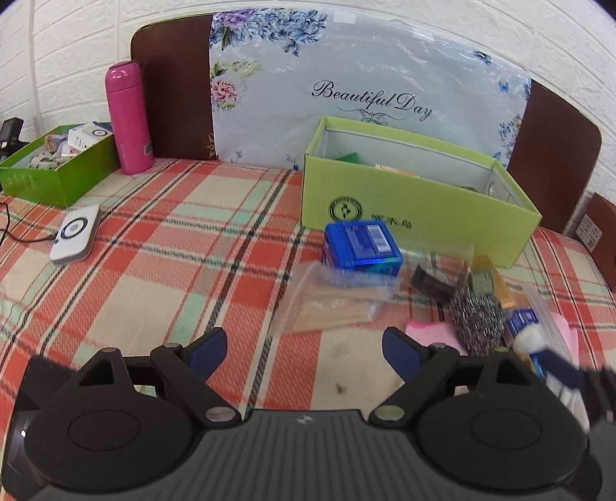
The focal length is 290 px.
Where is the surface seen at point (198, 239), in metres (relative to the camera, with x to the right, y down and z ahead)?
(-0.114, -0.023, 0.296)

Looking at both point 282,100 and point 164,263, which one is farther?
point 282,100

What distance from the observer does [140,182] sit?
38.0 cm

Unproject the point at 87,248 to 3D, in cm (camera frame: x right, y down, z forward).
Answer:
(-24.4, -1.4, 25.5)

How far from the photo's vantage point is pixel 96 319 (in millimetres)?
209

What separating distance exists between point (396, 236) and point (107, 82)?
0.472 metres

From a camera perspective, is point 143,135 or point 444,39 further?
point 143,135

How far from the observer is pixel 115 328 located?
0.207 m

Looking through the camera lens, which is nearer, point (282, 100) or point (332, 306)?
point (332, 306)

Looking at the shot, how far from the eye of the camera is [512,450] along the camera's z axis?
3.8 cm

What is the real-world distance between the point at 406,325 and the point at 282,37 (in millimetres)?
387

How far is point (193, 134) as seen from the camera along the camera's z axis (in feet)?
1.390

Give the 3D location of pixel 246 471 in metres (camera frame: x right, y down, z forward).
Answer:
(-0.011, 0.039, 0.042)

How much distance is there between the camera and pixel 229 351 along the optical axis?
21.2 centimetres

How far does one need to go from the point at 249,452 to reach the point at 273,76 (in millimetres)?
422

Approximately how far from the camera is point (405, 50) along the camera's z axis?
29.0 cm

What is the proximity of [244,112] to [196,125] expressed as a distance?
0.091 meters

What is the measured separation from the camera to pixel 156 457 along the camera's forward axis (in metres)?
0.041

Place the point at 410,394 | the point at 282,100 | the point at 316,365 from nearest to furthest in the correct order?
the point at 410,394
the point at 316,365
the point at 282,100

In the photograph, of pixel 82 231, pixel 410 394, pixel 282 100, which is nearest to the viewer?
pixel 410 394

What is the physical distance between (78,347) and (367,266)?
0.854ft

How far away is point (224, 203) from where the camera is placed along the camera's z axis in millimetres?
346

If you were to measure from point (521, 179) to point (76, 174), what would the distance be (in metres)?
0.723
